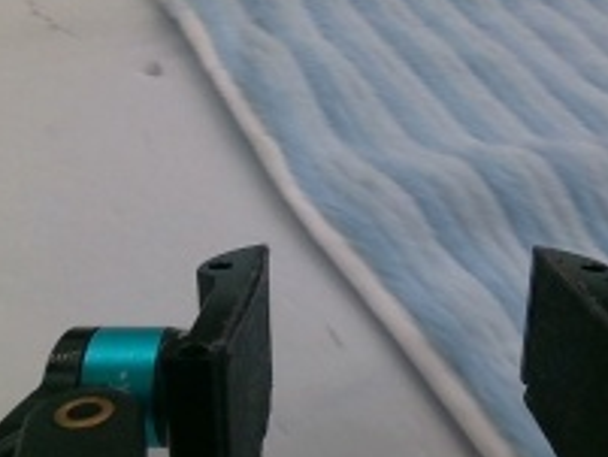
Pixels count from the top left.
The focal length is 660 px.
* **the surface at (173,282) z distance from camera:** 15cm.
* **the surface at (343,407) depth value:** 13cm.
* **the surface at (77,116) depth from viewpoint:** 18cm.
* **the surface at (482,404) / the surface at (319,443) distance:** 4cm.
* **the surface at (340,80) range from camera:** 21cm.
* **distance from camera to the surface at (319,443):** 12cm.
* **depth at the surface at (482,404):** 13cm.
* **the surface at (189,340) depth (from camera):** 8cm.
